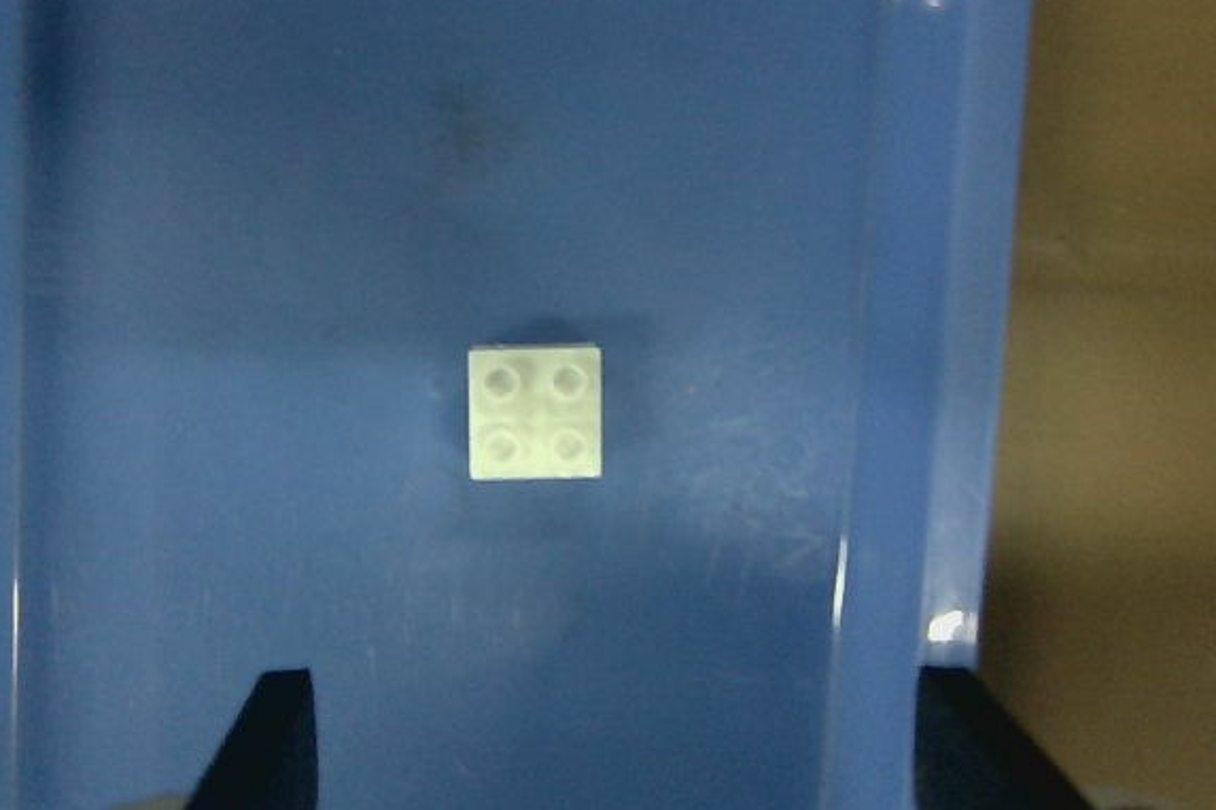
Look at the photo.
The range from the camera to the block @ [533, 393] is 27.8 cm.
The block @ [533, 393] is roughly 3.7 cm across.
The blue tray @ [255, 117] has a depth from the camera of 29.0 cm.
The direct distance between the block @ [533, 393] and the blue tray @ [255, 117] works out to 11.6 cm.
